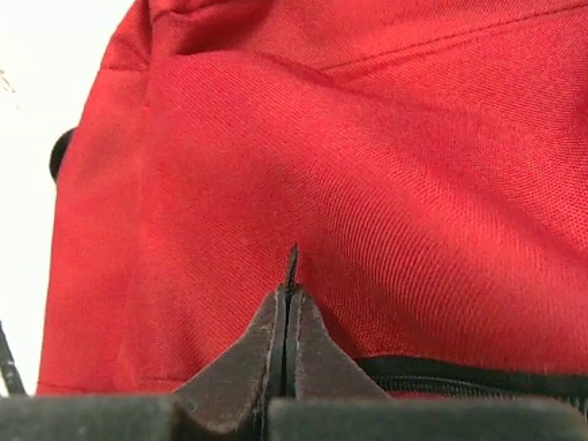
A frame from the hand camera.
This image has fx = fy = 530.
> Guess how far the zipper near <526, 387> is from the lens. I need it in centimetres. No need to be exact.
11 cm
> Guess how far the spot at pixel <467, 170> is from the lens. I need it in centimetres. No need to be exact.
15 cm
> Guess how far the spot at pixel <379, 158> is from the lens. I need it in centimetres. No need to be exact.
15 cm
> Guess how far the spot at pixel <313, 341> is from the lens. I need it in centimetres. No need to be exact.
10 cm
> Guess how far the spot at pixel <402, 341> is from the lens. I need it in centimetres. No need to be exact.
13 cm
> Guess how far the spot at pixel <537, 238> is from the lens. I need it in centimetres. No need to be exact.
12 cm
